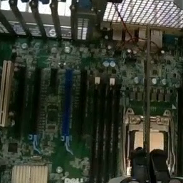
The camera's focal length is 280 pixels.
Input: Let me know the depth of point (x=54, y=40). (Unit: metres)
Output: about 0.405 metres
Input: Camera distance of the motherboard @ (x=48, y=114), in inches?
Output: about 15.5 inches
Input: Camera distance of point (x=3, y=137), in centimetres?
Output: about 38.7 centimetres
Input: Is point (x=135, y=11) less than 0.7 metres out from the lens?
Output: yes
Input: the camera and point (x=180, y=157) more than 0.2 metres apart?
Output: yes
